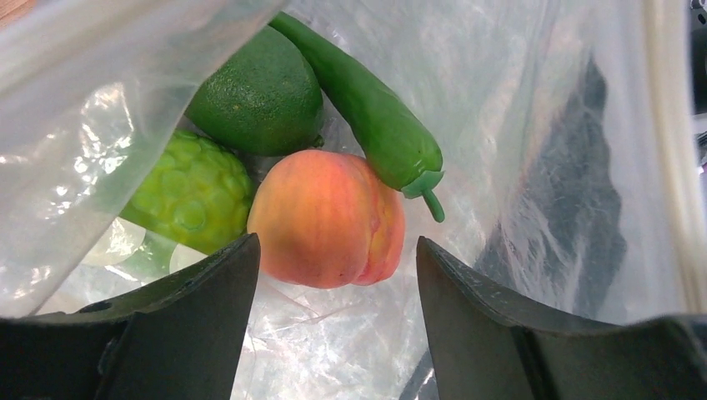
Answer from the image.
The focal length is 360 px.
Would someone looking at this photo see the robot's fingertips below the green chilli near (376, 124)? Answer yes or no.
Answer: yes
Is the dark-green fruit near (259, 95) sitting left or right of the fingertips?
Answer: left
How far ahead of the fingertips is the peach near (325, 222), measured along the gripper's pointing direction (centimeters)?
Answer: about 1.0 cm
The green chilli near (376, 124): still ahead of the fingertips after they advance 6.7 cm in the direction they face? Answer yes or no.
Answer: no
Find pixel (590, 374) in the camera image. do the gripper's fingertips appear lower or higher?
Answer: higher
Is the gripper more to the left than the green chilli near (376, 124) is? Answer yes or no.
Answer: yes
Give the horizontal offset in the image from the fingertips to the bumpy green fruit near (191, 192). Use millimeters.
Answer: left 71 mm
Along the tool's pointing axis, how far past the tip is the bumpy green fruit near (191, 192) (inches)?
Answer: about 1.2 in
